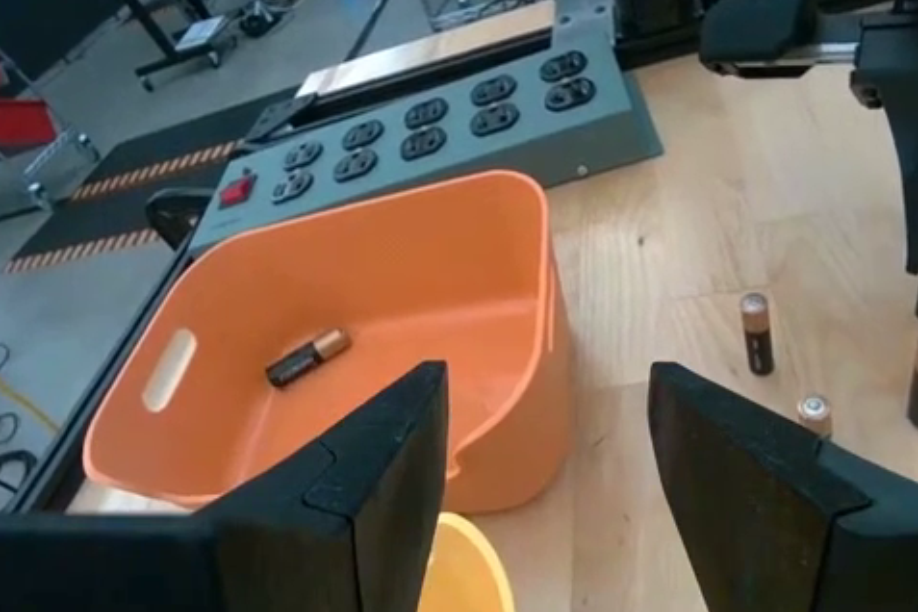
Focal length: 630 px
(1) If the end effector should aim straight at the yellow bin at <453, 578>, what in-plane move is needed? Give it in centimeters. Number only. Count right and up as positive.
Solution: -2.6, -10.0
(2) Are my finger tips less than 10 cm off from the dark battery at <330, 343>?
Solution: no
(3) would 17 cm of forward travel leave the gripper short of the orange bin at <418, 270>
Solution: yes
(4) Right or left: which way to slide the gripper toward the orange bin at <418, 270>?
Solution: left
